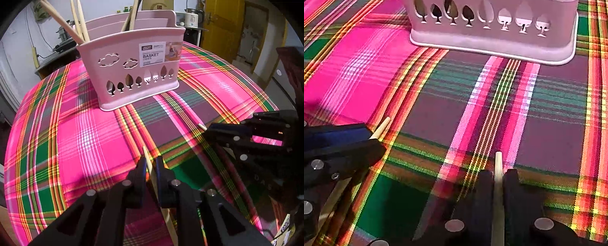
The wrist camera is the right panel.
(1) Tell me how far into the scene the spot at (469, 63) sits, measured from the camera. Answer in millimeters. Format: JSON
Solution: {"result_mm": 181}
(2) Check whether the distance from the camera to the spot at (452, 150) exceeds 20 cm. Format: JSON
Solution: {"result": false}
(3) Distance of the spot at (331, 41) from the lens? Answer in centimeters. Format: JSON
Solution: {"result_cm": 25.1}
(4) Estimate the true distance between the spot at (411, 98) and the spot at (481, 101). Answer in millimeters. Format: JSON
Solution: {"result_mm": 51}
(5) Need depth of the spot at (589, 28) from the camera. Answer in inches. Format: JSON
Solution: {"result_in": 7.3}
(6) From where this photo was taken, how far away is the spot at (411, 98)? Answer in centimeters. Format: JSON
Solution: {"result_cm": 17.2}
